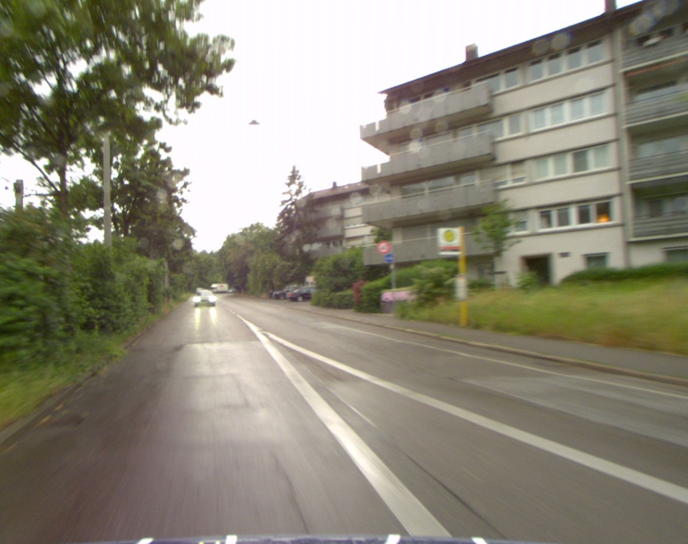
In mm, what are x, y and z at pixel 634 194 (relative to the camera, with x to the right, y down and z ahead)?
(13688, -3740, 28114)

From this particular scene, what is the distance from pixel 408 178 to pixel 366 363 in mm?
27017

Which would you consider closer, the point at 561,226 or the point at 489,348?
the point at 489,348

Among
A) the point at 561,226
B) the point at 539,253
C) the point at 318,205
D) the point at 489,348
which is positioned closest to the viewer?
the point at 489,348

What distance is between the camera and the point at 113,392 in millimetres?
7290

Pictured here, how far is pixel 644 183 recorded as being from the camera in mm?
29065

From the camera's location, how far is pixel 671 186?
28.7 meters

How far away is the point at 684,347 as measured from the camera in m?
10.2

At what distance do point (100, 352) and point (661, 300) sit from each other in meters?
12.0

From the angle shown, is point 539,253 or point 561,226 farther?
point 539,253

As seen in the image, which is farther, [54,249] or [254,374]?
[254,374]

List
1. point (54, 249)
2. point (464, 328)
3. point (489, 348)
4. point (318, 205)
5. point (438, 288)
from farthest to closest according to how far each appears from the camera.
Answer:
1. point (318, 205)
2. point (438, 288)
3. point (464, 328)
4. point (489, 348)
5. point (54, 249)

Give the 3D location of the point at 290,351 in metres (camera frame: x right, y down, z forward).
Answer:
(-1.17, 1.59, 9.56)

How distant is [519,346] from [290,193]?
5988cm

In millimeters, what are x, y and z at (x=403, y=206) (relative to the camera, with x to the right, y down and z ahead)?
(3175, -4061, 32056)

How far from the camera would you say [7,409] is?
4.75m

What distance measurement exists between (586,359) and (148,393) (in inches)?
306

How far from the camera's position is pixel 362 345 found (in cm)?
1072

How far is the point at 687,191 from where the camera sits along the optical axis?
32599mm

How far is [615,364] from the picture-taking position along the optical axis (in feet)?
30.4

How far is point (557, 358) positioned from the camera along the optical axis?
31.4 feet

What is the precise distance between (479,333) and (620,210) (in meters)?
18.6

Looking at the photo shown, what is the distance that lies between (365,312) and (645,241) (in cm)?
1516
